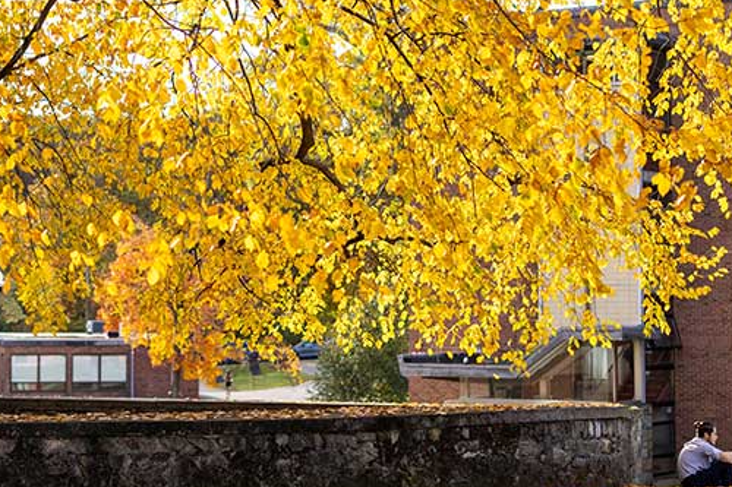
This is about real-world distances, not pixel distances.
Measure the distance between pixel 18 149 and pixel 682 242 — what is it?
11161 mm

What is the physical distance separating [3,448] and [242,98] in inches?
158

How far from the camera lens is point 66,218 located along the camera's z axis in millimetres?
18100

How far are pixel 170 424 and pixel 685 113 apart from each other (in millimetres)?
5163

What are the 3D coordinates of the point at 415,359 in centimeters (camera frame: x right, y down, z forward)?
(107, 255, 3348)

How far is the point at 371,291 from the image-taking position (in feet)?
65.5

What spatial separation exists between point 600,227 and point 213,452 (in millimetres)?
6714

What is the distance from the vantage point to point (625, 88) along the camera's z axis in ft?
49.6

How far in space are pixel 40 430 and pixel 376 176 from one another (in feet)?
11.9

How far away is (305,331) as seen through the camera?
2472cm

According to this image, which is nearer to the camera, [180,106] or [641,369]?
[180,106]

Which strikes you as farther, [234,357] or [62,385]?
[234,357]

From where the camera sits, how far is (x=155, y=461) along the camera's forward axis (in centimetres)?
1313

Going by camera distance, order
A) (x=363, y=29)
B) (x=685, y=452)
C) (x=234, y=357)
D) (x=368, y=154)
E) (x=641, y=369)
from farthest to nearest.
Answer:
1. (x=234, y=357)
2. (x=641, y=369)
3. (x=685, y=452)
4. (x=368, y=154)
5. (x=363, y=29)

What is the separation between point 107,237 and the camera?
9.84 metres

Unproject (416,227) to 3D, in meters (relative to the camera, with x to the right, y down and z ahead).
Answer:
(0.56, -0.18, 16.83)

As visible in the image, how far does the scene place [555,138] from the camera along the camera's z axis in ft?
33.1

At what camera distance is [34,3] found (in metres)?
17.6

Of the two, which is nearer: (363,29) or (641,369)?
(363,29)

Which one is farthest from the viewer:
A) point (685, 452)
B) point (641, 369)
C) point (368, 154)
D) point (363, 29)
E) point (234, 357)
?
point (234, 357)

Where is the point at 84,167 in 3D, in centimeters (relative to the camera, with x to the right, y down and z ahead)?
(-340, -92, 1796)

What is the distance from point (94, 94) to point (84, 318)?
55.3 m

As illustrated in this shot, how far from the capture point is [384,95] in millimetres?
24644
